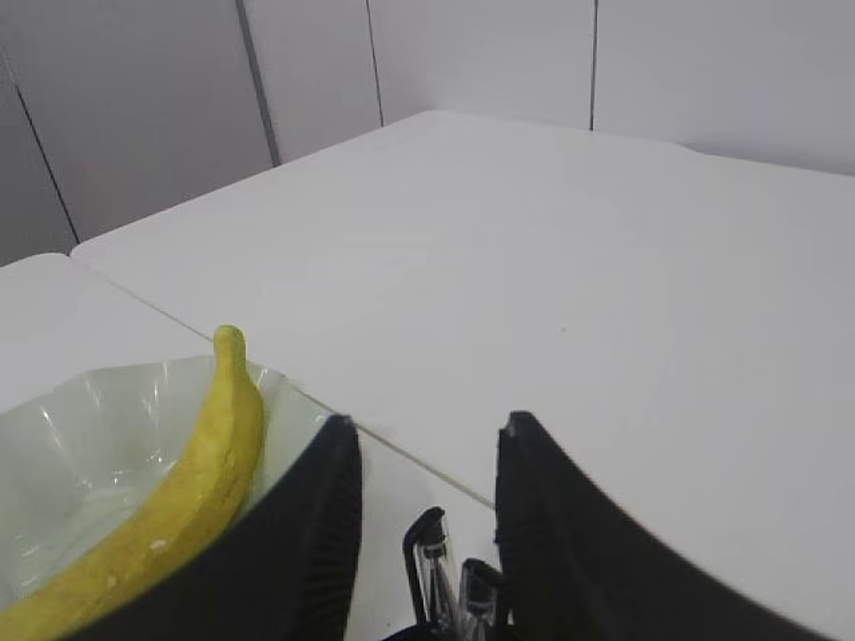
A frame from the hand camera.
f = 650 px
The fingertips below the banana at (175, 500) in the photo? No
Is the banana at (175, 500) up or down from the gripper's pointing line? Down
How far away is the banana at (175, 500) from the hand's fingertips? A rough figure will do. Roughly 258 mm
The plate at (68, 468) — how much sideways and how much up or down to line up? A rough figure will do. Left: 199 mm, down: 172 mm
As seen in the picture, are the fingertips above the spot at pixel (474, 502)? Yes
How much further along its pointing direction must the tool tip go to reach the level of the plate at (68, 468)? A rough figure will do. Roughly 207 mm
